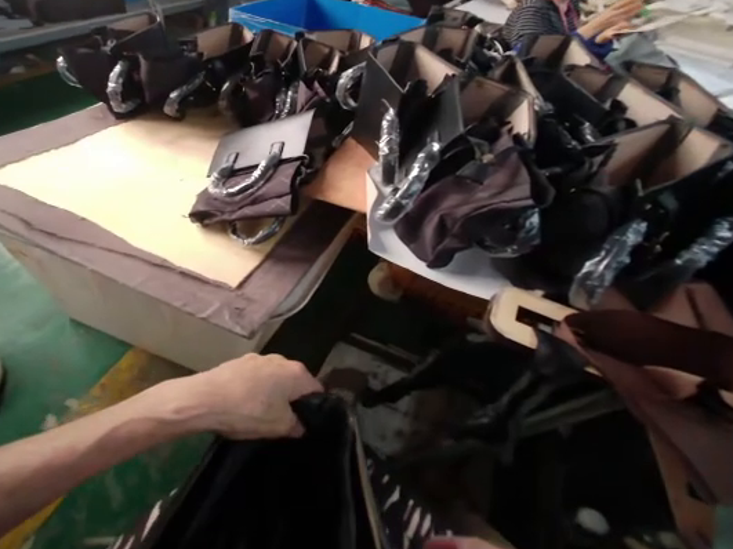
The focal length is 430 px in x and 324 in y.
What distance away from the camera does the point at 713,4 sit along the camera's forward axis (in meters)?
1.89

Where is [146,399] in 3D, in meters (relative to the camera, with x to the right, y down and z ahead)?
(-0.131, 0.096, 0.267)

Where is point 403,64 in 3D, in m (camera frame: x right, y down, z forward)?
(0.058, -0.390, 0.547)

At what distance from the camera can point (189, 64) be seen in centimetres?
63.7

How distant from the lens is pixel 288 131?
0.60 metres

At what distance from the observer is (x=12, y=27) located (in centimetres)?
139.0

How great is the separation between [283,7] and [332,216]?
1222mm

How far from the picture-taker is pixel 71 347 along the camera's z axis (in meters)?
1.00

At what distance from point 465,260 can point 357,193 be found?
0.17m

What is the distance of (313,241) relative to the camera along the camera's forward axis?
0.61 m

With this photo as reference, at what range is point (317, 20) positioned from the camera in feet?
4.33

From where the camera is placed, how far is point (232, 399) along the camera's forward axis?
279 mm

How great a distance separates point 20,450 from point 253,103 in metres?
0.70

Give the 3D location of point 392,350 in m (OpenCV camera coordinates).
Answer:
(0.053, 0.237, 1.184)

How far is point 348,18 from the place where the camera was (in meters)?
1.36

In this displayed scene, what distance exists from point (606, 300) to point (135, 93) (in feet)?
2.64
